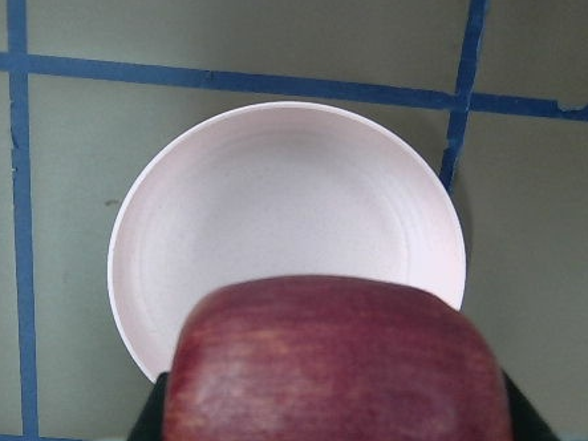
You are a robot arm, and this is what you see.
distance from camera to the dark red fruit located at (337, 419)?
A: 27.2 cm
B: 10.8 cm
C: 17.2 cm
B
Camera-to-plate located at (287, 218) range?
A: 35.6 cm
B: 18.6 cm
A
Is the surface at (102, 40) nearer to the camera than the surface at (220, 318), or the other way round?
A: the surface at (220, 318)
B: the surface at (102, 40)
A
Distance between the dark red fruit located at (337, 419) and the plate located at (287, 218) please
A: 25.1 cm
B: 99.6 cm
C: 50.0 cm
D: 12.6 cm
A
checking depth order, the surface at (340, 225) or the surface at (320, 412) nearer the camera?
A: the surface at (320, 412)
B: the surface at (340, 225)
A
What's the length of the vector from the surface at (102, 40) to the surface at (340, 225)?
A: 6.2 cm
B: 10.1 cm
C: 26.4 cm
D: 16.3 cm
D
